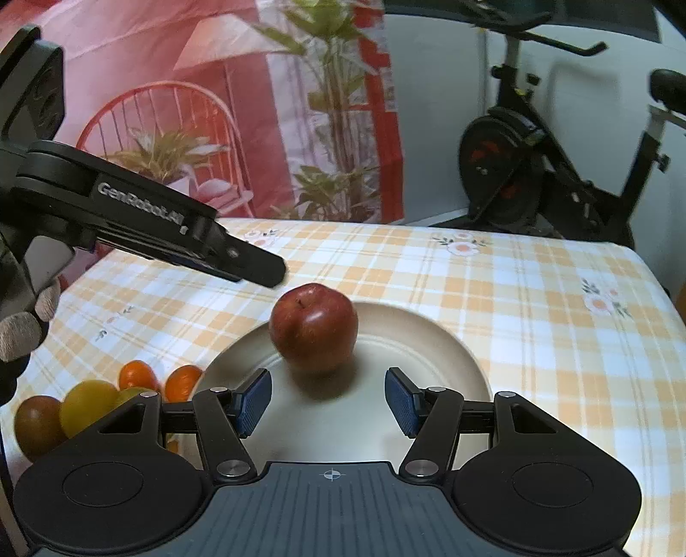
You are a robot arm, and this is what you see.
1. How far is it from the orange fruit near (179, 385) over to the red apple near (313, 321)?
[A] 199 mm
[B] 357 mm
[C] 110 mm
C
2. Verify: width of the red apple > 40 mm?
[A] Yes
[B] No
A
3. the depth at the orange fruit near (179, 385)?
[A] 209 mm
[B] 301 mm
A
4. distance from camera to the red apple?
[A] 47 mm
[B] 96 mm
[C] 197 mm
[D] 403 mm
C
